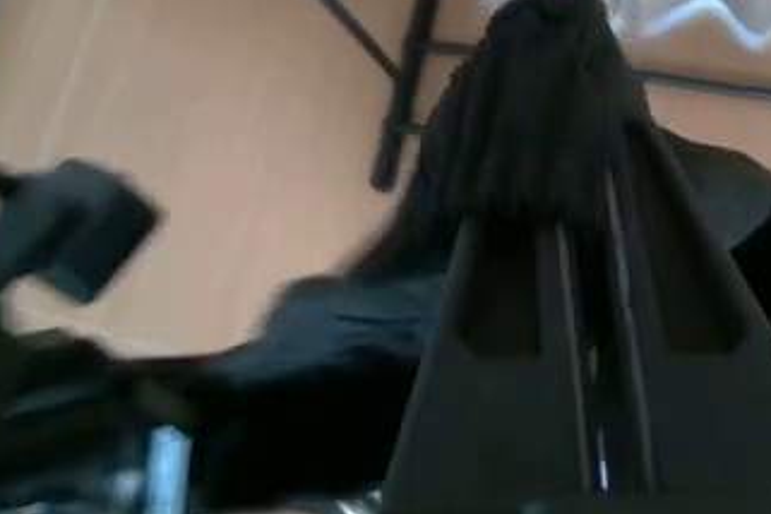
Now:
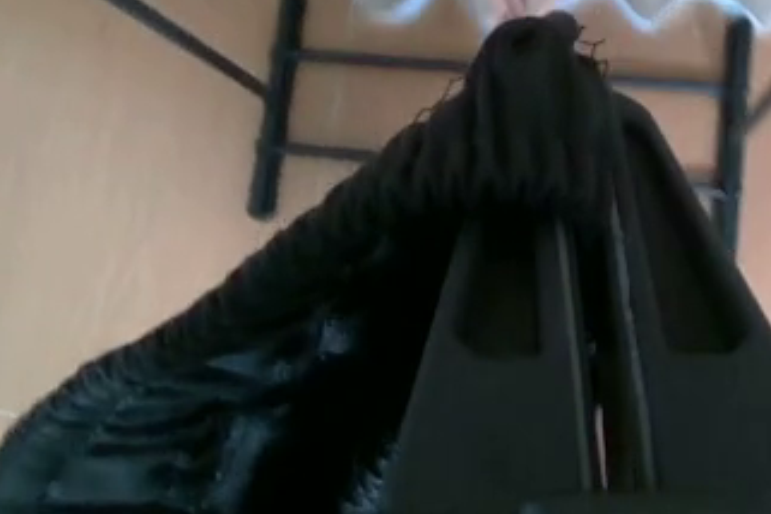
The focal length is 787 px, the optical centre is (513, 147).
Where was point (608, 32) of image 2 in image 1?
[717, 46]
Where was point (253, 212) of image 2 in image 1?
[374, 183]
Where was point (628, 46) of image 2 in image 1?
[735, 61]
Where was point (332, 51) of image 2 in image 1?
[457, 45]
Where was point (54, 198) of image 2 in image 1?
[201, 157]
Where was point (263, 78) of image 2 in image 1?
[397, 63]
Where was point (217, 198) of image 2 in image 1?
[344, 168]
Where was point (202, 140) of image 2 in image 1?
[336, 117]
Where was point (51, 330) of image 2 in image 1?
[188, 274]
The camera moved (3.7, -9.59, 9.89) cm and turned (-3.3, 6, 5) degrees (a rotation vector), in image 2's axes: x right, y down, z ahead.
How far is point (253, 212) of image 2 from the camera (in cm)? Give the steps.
In image 1: (374, 183)
Lens distortion: small
Corrected for the turn = (374, 183) rotated by (3.3, -6, -5) degrees = (289, 154)
Parallax in y = 154 - 212 = -58 px
Pixels from centre = 154 - 147 = 7 px
Depth = (focal length * move down - pixels from centre * move ahead) / parallax = (787 * (-9.59) - 7 * 9.89) / (-58) = (-7547.33 - 69.23) / (-58) = -7616.56 / (-58) = 131.3 cm
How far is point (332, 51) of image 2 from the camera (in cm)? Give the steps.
In image 1: (457, 45)
Lens distortion: small
Corrected for the turn = (457, 45) rotated by (3.3, -6, -5) degrees = (361, 6)
Parallax in y = 6 - 51 = -45 px
Pixels from centre = 6 - 147 = -141 px
Depth = (focal length * move down - pixels from centre * move ahead) / parallax = (787 * (-9.59) - (-141) * 9.89) / (-45) = (-7547.33 - (-1394.49)) / (-45) = -6152.84 / (-45) = 136.7 cm
